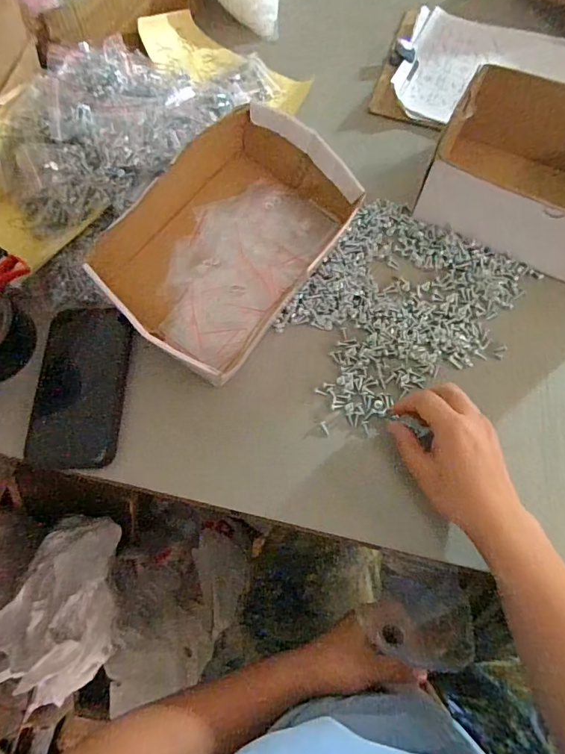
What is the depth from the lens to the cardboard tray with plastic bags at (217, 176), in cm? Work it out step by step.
Opposite edges: (324, 140), (138, 334)
Actual size parallel to the image plane ~ 27.2 cm
Size in the image = sqrt((324 - 138)**2 + (334 - 140)**2) = 269 px
Focal length ~ 430 px
Distance = focal length * actual size / size in the image = 430 * 27.2 / 269 = 43.5 cm
